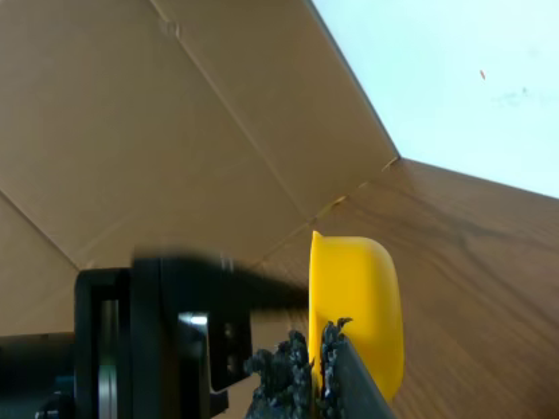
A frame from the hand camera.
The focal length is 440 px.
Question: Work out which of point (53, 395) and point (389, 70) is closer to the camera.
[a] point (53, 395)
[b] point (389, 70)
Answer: [a] point (53, 395)

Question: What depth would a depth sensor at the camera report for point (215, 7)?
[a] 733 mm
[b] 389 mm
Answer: [a] 733 mm

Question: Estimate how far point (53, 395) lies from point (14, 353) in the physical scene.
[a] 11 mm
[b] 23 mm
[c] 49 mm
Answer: [b] 23 mm

